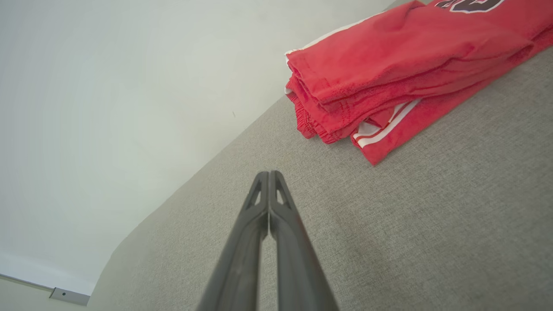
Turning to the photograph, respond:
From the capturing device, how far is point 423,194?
0.520 ft

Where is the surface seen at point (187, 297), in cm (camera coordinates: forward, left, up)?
(25.1, 10.6, -15.0)

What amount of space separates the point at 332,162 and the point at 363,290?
12.9cm

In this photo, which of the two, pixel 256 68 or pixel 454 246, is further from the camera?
pixel 256 68

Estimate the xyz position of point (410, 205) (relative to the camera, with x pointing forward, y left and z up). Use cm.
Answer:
(15.9, -10.1, -2.5)

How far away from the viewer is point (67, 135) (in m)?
0.559

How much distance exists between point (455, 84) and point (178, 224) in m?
0.436

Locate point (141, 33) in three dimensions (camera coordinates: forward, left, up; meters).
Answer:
(0.464, 0.303, 0.311)

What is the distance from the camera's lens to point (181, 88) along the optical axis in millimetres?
536

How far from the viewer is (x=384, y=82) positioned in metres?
0.174

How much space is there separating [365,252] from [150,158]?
0.648 metres

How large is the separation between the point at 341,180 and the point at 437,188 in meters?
0.079

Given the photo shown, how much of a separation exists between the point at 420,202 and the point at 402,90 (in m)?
0.093

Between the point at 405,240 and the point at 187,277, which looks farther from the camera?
the point at 187,277

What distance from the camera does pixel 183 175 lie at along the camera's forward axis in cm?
66.9

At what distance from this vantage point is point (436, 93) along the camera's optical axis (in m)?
0.171

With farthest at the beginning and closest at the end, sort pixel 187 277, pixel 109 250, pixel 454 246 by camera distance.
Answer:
pixel 109 250
pixel 187 277
pixel 454 246

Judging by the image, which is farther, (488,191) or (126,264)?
(126,264)

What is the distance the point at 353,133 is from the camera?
206mm

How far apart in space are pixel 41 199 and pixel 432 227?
3.269 ft

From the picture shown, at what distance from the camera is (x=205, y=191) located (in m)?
0.410

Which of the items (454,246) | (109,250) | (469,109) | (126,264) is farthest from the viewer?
(109,250)

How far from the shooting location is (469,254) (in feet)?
0.401
